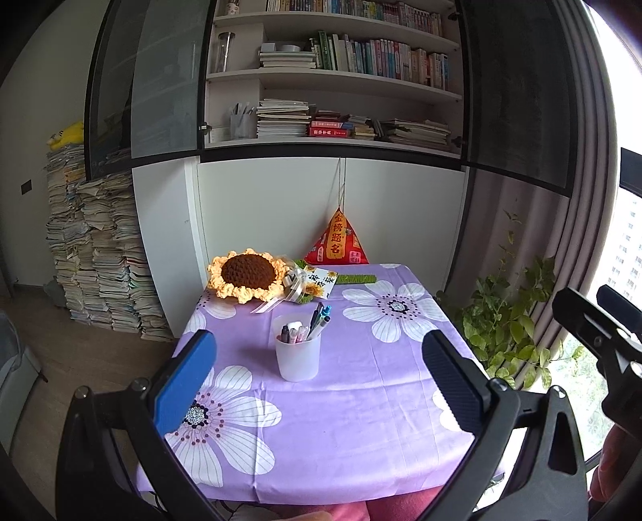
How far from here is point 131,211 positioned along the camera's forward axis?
0.770m

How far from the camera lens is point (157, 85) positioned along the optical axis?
1.766 ft

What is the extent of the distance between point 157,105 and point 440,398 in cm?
110.6

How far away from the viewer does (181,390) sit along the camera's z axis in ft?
0.236

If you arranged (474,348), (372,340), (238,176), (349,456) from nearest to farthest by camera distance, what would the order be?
(349,456)
(372,340)
(474,348)
(238,176)

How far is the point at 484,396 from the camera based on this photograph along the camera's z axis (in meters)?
0.061

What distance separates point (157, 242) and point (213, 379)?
66.1cm

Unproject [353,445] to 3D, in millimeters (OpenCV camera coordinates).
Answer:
(42, 252, 266)

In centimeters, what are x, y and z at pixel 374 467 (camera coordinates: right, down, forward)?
(6.8, 26.9, 23.3)

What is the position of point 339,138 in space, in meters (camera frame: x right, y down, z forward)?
(0.059, -0.427, 0.779)

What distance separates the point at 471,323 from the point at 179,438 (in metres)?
0.784

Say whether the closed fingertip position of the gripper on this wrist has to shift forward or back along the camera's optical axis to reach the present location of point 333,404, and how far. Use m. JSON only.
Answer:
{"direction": "forward", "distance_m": 0.200}

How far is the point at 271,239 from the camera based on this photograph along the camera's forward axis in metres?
0.896

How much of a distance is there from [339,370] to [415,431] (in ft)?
0.558

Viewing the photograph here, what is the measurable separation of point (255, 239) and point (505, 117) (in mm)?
1066

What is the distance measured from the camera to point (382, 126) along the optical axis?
0.979 m

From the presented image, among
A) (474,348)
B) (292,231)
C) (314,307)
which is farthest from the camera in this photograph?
(292,231)

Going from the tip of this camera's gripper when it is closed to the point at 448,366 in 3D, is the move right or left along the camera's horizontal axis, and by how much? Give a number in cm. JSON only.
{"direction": "right", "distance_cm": 5.1}

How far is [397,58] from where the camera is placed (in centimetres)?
74.9

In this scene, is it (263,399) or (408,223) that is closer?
(263,399)

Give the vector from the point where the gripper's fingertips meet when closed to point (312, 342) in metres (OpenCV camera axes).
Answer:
(-0.014, 0.079, 0.206)

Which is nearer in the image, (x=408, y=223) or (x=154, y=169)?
(x=154, y=169)

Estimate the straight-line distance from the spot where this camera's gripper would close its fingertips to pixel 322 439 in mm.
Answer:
256

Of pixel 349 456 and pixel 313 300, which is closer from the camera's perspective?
pixel 349 456

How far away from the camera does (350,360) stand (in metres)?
0.417

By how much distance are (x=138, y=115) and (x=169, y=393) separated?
3.140 feet

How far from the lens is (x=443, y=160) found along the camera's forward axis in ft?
2.800
